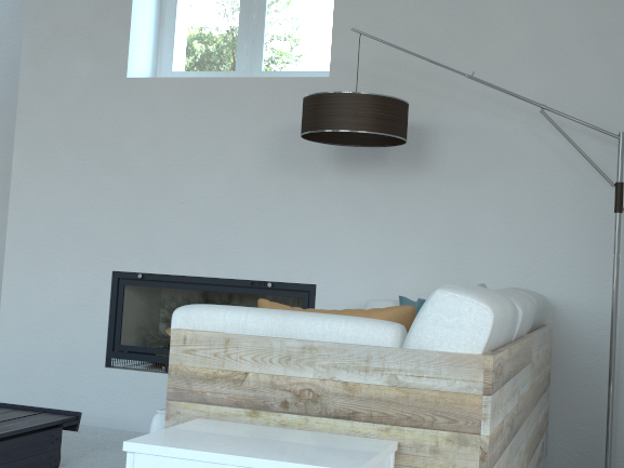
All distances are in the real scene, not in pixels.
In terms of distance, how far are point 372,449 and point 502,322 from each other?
53cm

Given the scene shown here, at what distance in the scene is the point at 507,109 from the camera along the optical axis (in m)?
4.43

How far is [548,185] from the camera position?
4.36 meters

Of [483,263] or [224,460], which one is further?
[483,263]

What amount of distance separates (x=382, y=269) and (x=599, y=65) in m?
1.37

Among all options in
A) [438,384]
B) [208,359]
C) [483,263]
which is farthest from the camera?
[483,263]

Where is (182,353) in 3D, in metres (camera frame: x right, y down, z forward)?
(-0.32, 0.30, 2.40)

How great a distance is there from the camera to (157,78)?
16.4 ft

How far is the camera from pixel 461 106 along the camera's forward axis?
4.50 m

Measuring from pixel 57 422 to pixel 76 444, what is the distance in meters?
0.59

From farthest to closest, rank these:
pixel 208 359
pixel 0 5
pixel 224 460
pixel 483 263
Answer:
pixel 0 5
pixel 483 263
pixel 208 359
pixel 224 460

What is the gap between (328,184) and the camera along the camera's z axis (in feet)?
15.3

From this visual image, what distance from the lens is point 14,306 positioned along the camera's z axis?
5.17 m

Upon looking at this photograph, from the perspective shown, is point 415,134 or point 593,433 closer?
point 593,433

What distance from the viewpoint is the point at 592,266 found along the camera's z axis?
4284mm

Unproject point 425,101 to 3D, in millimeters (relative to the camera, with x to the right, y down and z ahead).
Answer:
(541, -634, 4553)

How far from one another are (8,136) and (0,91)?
29cm

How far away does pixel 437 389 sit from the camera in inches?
86.7

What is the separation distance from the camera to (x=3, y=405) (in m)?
4.18

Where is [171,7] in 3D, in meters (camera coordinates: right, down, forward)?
(-0.79, -1.27, 5.34)

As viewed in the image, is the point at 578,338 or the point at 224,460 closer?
the point at 224,460

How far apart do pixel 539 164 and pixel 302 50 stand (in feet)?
4.80

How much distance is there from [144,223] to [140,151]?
14.8 inches
